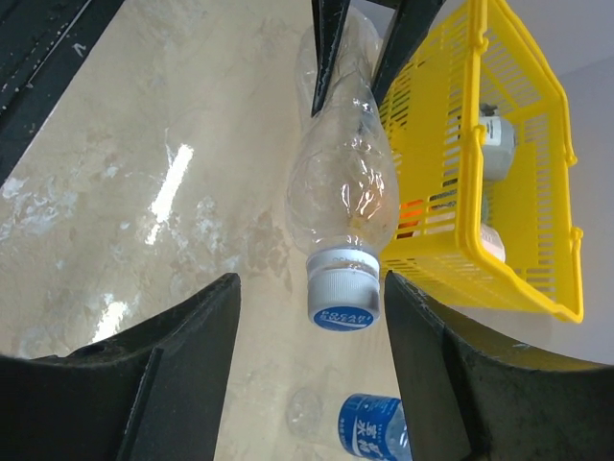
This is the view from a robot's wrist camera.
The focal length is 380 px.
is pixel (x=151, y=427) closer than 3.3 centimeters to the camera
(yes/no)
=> No
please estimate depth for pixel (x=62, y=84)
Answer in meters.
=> 0.389 meters
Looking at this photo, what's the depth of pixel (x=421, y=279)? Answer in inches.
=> 22.7 inches
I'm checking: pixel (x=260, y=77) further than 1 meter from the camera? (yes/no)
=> No
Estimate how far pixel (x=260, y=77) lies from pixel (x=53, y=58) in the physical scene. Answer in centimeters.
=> 26.1 centimeters
